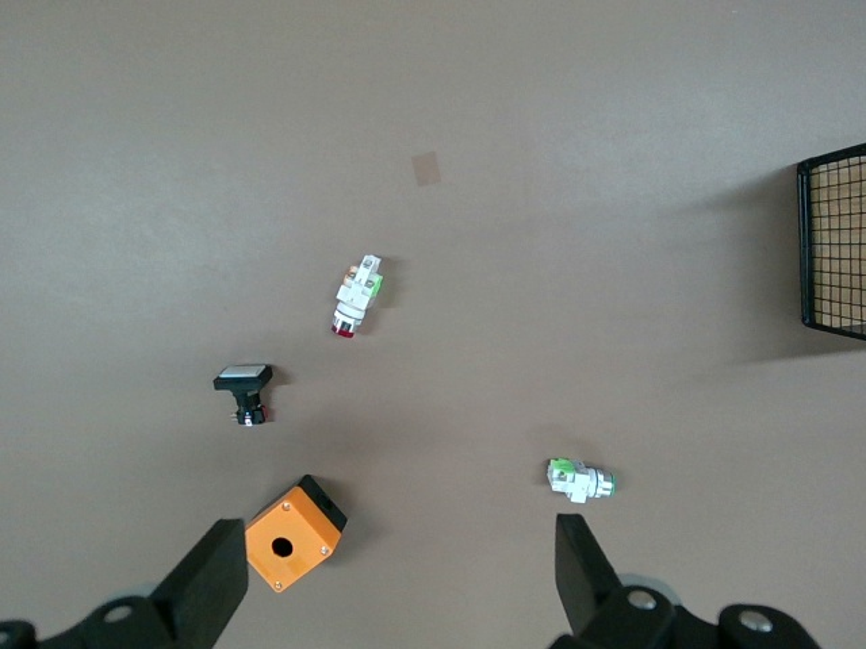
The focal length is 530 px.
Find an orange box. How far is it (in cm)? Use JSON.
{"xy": [295, 533], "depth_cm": 51.3}
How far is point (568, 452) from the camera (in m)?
0.543
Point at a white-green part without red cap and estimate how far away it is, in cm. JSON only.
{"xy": [573, 479], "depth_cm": 51.1}
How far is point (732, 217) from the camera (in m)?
0.494
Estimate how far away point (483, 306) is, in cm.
52.6
